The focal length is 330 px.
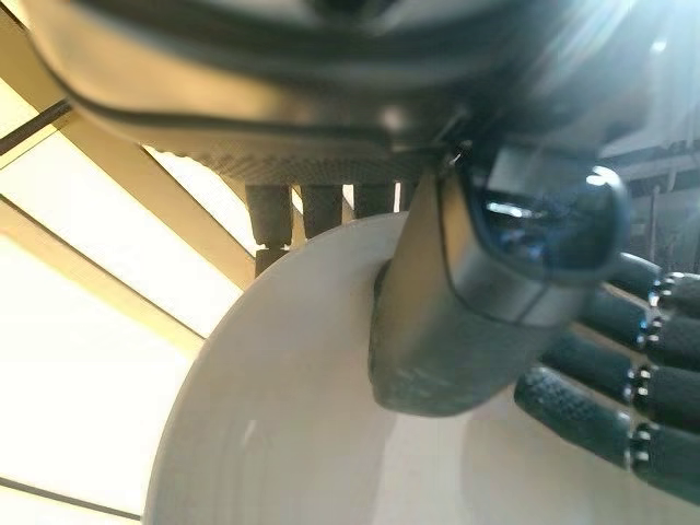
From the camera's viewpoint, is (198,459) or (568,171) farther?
(198,459)

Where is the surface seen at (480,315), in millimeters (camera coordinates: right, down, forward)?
(19, 6, 56)

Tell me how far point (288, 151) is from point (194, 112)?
17mm

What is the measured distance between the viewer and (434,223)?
0.058 meters

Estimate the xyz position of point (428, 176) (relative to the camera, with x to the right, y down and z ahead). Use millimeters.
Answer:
(11, -18, 61)

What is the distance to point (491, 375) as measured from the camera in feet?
0.239

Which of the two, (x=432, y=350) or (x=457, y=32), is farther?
(x=432, y=350)

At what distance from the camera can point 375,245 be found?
10.1 cm

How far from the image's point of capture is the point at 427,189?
0.061 meters

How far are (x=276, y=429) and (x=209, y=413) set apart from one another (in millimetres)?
22

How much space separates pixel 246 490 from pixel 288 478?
0.012m

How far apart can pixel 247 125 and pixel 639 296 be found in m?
0.135

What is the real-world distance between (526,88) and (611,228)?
0.027 m

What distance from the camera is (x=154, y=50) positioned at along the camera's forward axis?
45mm

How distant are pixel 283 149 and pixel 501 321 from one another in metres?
0.050

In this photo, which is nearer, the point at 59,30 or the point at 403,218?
the point at 59,30

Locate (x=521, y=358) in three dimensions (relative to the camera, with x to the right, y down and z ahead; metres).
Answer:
(0.030, 0.016, 0.065)

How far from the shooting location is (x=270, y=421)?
0.349 ft

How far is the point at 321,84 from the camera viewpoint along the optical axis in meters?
0.048

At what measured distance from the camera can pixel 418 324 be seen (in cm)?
7.0

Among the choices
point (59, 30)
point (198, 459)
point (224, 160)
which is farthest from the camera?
point (198, 459)

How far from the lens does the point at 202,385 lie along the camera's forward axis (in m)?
0.092

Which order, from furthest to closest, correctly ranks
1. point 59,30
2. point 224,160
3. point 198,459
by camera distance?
point 198,459 → point 224,160 → point 59,30
